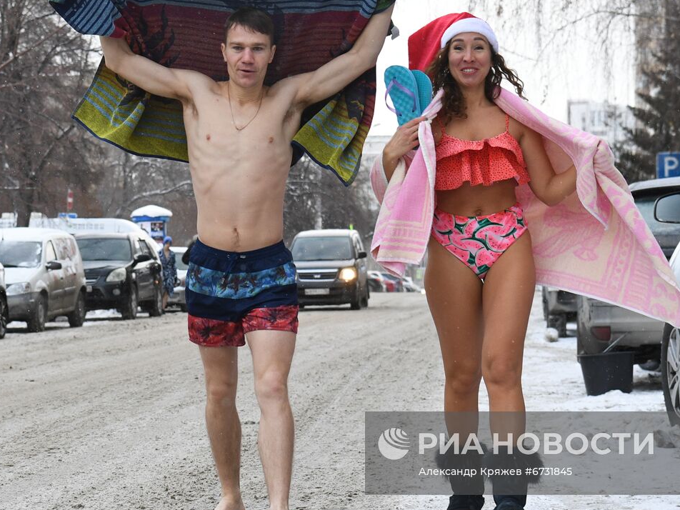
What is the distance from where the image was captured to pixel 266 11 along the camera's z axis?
5.43 meters

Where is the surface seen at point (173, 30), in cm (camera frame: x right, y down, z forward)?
(-72, -96, 538)

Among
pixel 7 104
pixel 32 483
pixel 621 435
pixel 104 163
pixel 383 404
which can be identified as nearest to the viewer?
pixel 32 483

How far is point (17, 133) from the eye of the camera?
102ft

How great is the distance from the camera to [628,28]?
16929mm

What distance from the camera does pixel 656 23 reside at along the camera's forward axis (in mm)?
18409

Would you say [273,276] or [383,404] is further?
[383,404]

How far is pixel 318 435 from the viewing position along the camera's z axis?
7.88 metres

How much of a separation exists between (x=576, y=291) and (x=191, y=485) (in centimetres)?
216

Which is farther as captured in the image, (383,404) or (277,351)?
(383,404)

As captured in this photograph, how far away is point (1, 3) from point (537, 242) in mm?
26502

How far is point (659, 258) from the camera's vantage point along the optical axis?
16.9 feet

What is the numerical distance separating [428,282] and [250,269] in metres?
0.71

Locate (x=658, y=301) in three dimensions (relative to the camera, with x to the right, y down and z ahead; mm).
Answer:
(1332, 195, 5212)

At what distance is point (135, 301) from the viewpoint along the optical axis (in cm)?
2656

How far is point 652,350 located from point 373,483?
511 centimetres

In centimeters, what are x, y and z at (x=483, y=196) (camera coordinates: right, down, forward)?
(58, -23, 500)

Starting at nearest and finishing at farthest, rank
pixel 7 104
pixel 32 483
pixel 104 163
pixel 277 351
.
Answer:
pixel 277 351, pixel 32 483, pixel 7 104, pixel 104 163

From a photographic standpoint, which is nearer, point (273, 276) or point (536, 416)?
point (273, 276)

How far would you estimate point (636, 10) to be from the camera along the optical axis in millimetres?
17668

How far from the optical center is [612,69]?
1711 centimetres

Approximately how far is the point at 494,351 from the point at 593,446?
2.65 meters

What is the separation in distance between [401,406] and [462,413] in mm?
4274
